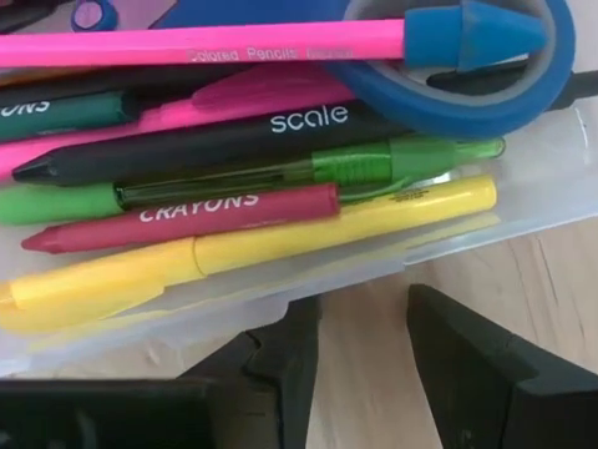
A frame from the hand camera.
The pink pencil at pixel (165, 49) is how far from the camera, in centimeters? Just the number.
7.7
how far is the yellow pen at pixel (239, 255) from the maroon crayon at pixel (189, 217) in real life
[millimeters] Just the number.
15
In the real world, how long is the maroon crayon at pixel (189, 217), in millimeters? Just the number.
78
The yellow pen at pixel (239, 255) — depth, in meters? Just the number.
0.098
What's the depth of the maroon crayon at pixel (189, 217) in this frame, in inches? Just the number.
3.8
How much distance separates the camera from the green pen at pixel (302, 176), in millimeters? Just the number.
96
